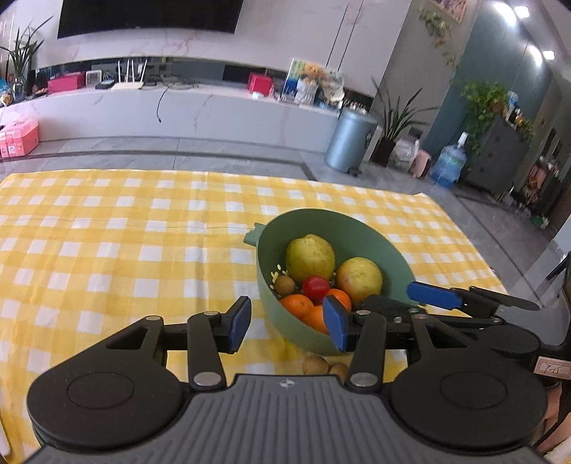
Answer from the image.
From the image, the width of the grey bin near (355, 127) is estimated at 0.24m.
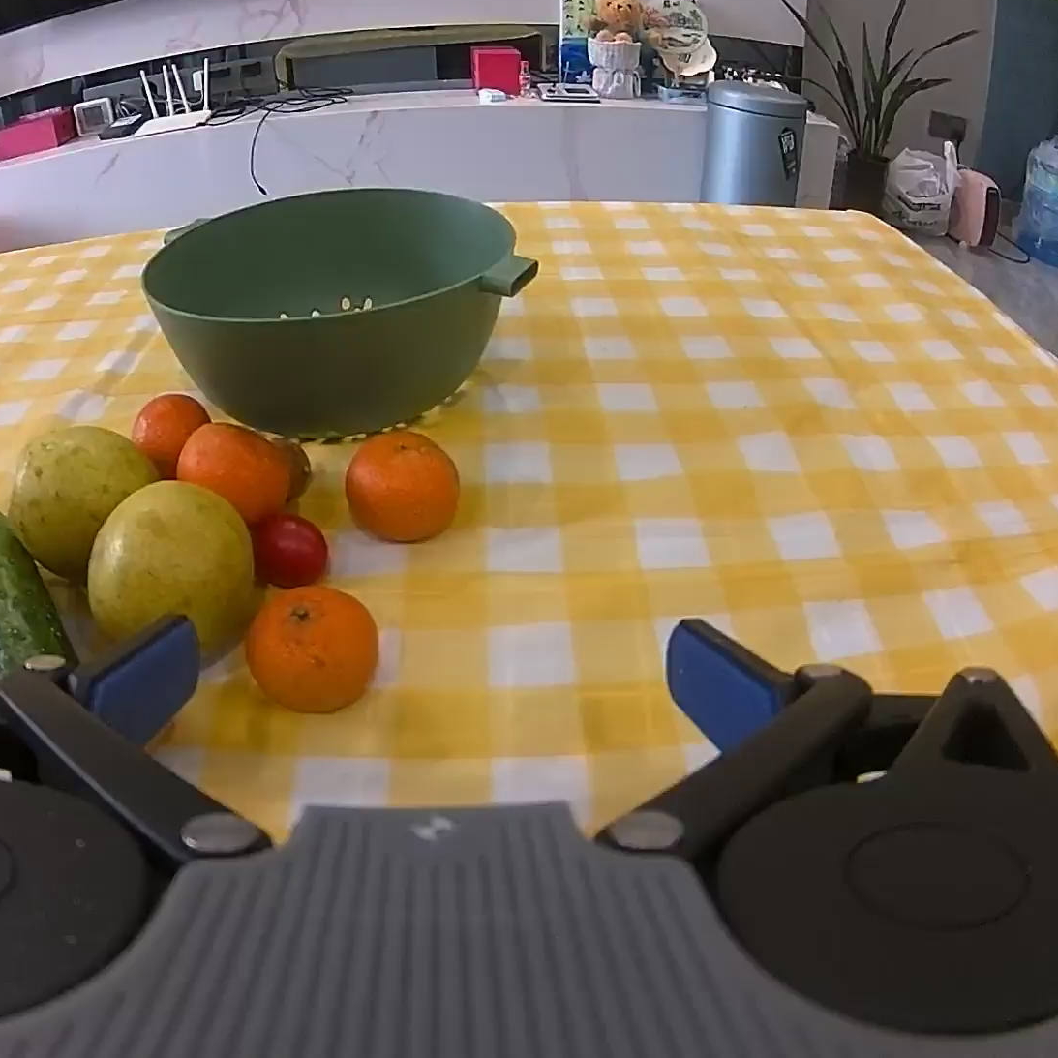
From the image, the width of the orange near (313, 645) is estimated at 0.04m.
